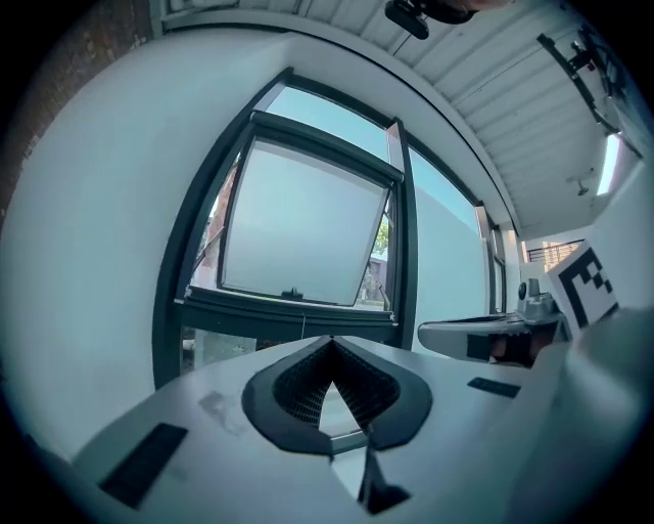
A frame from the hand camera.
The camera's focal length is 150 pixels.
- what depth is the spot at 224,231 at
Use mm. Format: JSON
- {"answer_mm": 651}
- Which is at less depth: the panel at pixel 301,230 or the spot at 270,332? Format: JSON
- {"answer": "spot at 270,332"}
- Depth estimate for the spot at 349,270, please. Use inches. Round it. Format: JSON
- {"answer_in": 37}
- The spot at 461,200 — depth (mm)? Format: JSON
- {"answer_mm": 1343}
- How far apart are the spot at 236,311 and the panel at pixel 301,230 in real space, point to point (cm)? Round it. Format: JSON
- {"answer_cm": 51}
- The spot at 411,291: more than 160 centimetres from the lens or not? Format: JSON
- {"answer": false}
